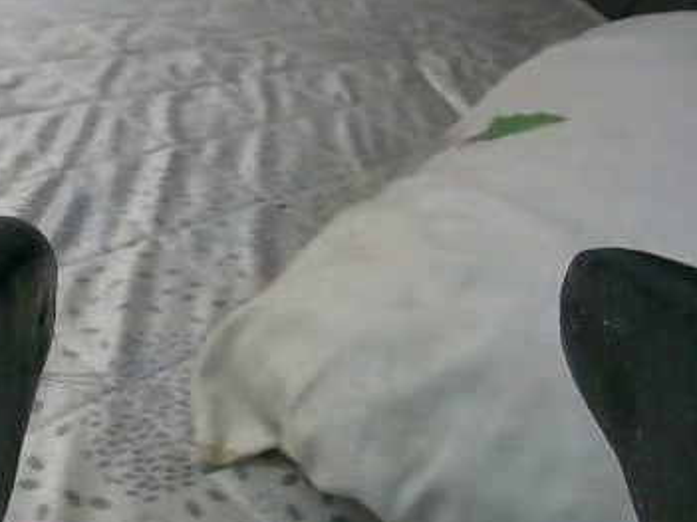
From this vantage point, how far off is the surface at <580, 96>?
about 39.4 cm
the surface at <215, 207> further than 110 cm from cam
no
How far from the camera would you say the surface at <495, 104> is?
about 42.9 cm
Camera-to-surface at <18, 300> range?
about 8.6 cm
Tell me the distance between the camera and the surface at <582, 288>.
about 10.5 cm
